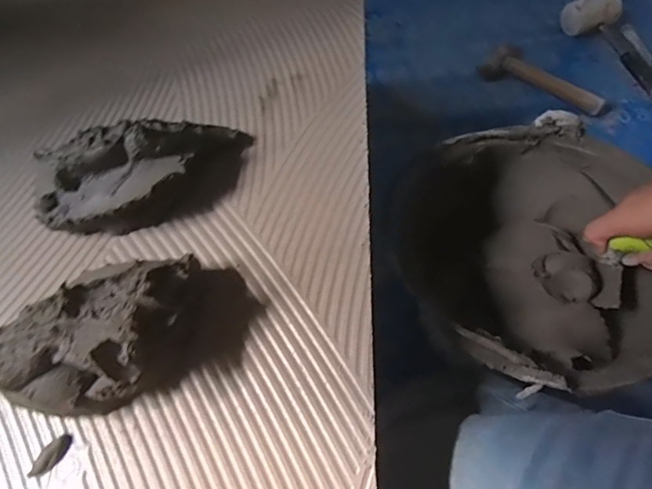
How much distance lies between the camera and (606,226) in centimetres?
45.1

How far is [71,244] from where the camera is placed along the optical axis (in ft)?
1.336

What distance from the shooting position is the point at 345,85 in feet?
1.566

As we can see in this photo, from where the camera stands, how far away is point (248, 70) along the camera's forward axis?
0.496 meters

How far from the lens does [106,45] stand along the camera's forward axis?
1.686ft

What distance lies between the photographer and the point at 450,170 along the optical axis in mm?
558

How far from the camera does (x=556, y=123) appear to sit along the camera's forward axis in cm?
54.9

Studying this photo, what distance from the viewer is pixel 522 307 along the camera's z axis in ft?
1.682

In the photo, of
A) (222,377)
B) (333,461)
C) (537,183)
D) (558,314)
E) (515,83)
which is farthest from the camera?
(515,83)

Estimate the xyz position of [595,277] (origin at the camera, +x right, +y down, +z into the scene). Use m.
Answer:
(0.296, 0.036, 0.498)

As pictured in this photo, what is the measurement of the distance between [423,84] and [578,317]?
2.039 ft

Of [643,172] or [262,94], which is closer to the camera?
[262,94]

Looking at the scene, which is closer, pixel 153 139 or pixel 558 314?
pixel 153 139

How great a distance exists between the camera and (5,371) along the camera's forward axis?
30.0 centimetres

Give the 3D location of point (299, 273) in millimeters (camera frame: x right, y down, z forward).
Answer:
(-22, 25, 382)

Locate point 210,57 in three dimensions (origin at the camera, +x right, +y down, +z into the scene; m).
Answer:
(-0.129, -0.209, 0.509)

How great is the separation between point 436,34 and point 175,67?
0.710m

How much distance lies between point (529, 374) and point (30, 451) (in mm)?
409

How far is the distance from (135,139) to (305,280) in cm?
18.0

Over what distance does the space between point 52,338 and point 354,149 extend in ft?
0.961

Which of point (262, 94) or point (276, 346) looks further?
point (262, 94)

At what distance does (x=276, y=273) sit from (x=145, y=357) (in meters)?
0.125

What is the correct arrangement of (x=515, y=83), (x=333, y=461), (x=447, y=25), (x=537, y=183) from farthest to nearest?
1. (x=447, y=25)
2. (x=515, y=83)
3. (x=537, y=183)
4. (x=333, y=461)
